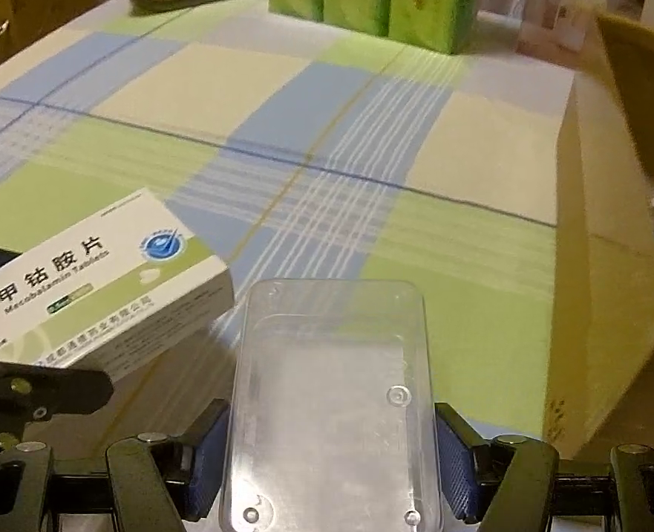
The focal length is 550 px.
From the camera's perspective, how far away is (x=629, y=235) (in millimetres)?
183

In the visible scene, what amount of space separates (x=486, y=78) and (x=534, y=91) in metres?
0.051

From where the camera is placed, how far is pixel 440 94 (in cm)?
49.1

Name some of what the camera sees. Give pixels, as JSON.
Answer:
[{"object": "clear tray", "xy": [332, 405]}]

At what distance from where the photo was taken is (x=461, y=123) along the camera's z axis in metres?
0.454

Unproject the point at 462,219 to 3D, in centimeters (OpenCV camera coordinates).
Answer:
(9.0, -3.1, 36.3)

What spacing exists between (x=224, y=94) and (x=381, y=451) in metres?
0.406

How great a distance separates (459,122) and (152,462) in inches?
16.83

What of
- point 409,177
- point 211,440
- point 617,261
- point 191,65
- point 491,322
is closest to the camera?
point 211,440

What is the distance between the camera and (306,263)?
326mm

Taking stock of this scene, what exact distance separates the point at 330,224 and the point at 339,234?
0.034 ft

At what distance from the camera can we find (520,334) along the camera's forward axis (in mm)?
296

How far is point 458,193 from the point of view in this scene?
385 mm

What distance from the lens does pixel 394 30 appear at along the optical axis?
567 mm

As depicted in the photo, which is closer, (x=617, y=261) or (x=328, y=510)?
(x=328, y=510)

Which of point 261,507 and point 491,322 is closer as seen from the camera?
point 261,507

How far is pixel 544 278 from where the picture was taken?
32.9 cm

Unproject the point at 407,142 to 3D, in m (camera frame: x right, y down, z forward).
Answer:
(0.064, -0.097, 0.427)
